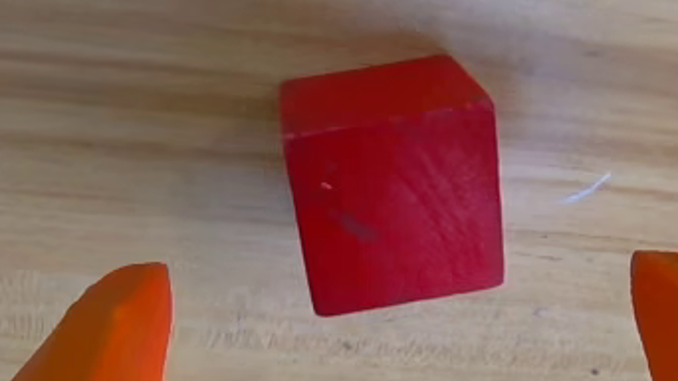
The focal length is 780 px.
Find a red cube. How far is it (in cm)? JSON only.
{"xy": [389, 147], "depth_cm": 14.4}
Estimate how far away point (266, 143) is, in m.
0.185
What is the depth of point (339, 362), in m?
0.214
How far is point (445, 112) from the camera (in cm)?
14.3
